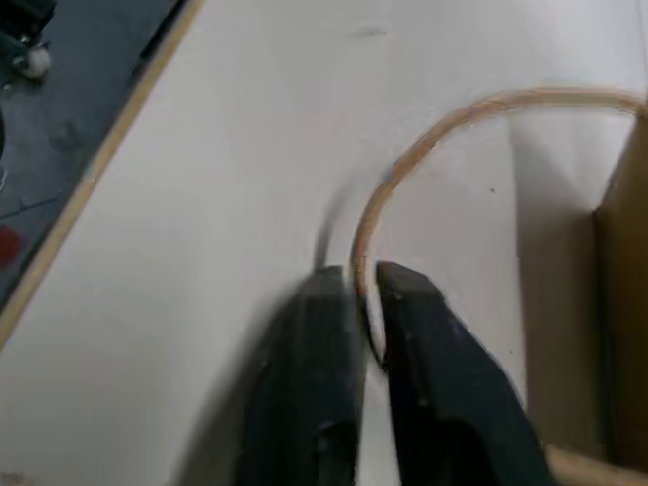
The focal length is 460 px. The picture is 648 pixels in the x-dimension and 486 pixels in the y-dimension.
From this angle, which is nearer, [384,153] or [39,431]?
[39,431]

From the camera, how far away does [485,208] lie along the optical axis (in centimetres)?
15.2

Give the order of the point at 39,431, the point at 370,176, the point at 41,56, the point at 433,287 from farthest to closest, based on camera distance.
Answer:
the point at 41,56
the point at 370,176
the point at 433,287
the point at 39,431

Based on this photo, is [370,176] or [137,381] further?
[370,176]

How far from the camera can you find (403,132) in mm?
137

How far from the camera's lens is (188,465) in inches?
3.06

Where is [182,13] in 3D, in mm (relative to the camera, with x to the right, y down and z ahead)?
(-32, -52, 102)

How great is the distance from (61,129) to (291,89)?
2.544ft

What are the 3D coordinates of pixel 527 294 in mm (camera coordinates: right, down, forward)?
(69, 18, 158)

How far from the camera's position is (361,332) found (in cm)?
9.7

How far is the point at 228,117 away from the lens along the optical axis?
0.101m

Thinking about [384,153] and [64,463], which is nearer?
[64,463]

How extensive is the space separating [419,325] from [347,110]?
0.236 feet

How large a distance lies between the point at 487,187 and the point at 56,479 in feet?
0.461

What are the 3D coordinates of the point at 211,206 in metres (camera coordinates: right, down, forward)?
(-0.023, -0.007, 0.093)

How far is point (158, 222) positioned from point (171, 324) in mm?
19

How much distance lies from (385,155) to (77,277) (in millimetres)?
85

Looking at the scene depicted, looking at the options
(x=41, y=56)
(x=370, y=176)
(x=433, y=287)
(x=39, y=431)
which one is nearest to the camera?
(x=39, y=431)

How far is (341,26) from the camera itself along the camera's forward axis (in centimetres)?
13.3

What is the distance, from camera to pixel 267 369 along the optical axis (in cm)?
8.5

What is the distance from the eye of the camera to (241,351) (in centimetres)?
8.9

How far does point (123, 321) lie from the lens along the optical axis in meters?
0.077

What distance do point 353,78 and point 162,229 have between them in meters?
0.074
